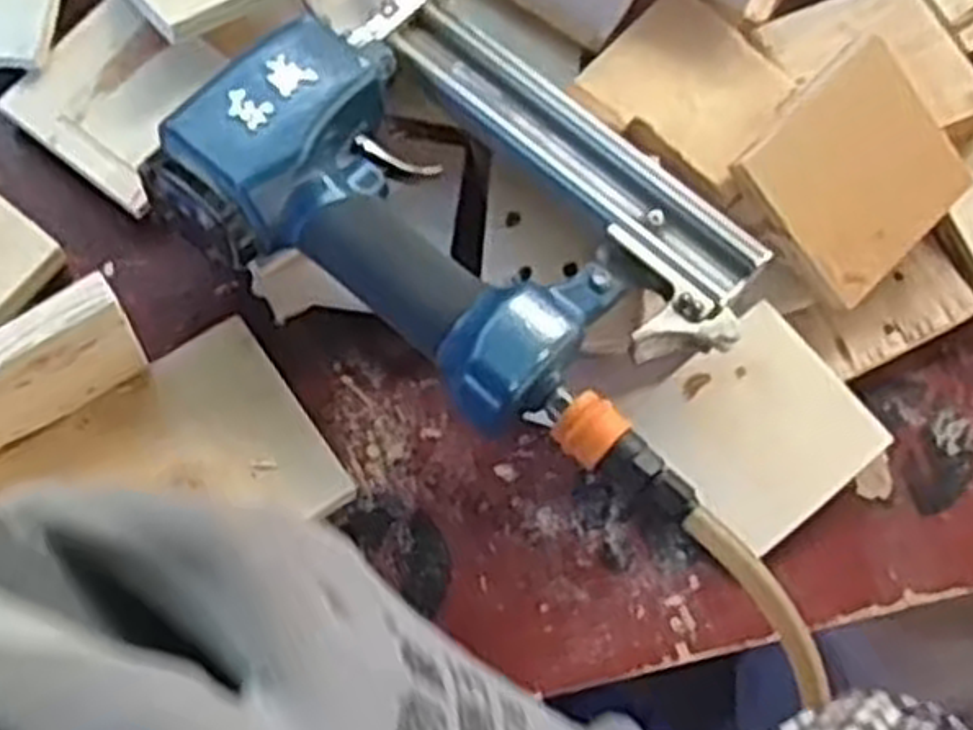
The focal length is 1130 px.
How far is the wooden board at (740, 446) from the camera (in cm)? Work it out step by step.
Edge pixels: (691, 355), (823, 509)
Actual size: about 9.5 cm
Size in pixels = sqrt((823 - 691)^2 + (509 - 355)^2) = 203 px
Distance = focal length * actual size / size in pixels = 1130 * 9.5 / 203 = 52.9 cm
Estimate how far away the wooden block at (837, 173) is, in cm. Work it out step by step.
Edge pixels: (770, 242), (928, 107)
Actual size: about 9.4 cm
Size in pixels = sqrt((928 - 770)^2 + (242 - 107)^2) = 208 px
Distance = focal length * actual size / size in pixels = 1130 * 9.4 / 208 = 51.1 cm
